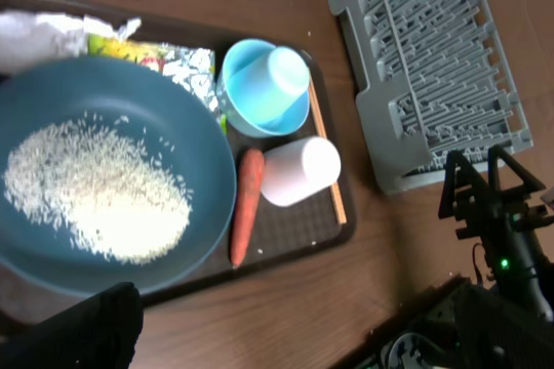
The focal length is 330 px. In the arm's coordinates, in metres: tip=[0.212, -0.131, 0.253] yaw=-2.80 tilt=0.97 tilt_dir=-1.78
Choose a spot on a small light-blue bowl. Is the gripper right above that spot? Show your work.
Small light-blue bowl: at (248, 49)
Going straight down, the gripper lands at: (115, 296)
Offset right in the picture ≈ 0.085 m
Offset up in the picture ≈ 0.278 m
Picture right, in the arm's axes = (cos(yaw), sin(yaw)) = (cos(-2.80), sin(-2.80)) = (-0.942, -0.335)
Picture up, in the arm's axes = (-sin(yaw), cos(yaw)) = (0.335, -0.942)
Move = offset right × picture right + offset up × picture up = 0.085 × (-0.942, -0.335) + 0.278 × (0.335, -0.942) = (0.013, -0.290) m
Target = tip + move = (0.212, -0.131) + (0.013, -0.290) = (0.225, -0.421) m
Length of the move = √(0.013² + (-0.290)²) = 0.290 m
Lined up (within 0.02 m)? 0.290 ≥ 0.02, so no
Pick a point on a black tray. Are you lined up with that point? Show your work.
Black tray: at (299, 231)
Going straight down, the gripper lands at: (115, 296)
Offset right in the picture ≈ 0.202 m
Offset up in the picture ≈ 0.085 m
Picture right, in the arm's axes = (cos(yaw), sin(yaw)) = (cos(-2.80), sin(-2.80)) = (-0.942, -0.335)
Picture up, in the arm's axes = (-sin(yaw), cos(yaw)) = (0.335, -0.942)
Move = offset right × picture right + offset up × picture up = 0.202 × (-0.942, -0.335) + 0.085 × (0.335, -0.942) = (-0.162, -0.148) m
Target = tip + move = (0.212, -0.131) + (-0.162, -0.148) = (0.050, -0.279) m
Length of the move = √((-0.162)² + (-0.148)²) = 0.219 m
Lined up (within 0.02 m)? 0.219 ≥ 0.02, so no
